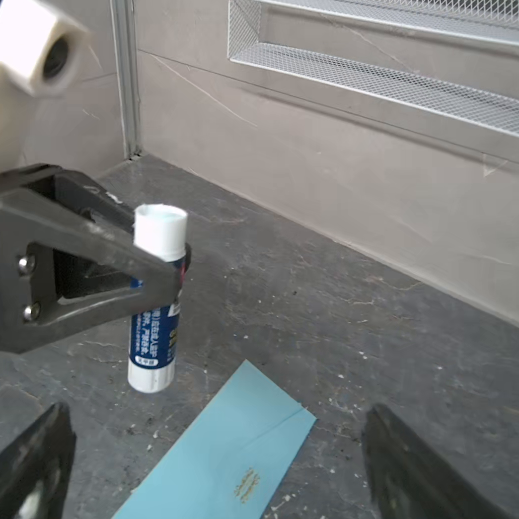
Looking at this frame, should the TCP go left to align with the glue stick at (160, 219)?
Yes

depth from camera for the glue stick at (160, 219)
I need it in mm.
149

